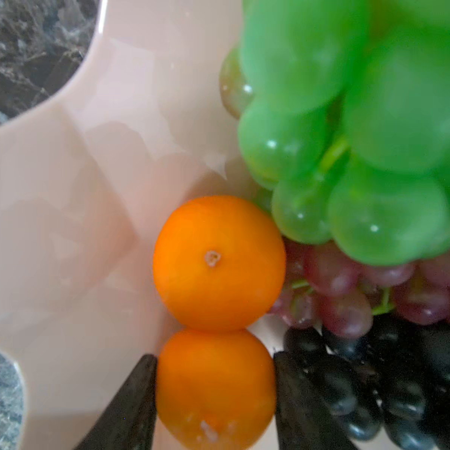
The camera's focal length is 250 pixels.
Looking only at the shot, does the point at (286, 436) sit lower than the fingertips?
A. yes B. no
A. yes
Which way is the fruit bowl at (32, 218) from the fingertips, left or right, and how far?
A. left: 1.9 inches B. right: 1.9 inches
A. left: 1.9 inches
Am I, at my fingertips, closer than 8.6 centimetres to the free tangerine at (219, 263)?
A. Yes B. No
A. Yes
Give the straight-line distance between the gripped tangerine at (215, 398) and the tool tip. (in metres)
0.019 metres
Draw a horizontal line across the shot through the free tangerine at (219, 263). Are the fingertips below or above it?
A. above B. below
B. below
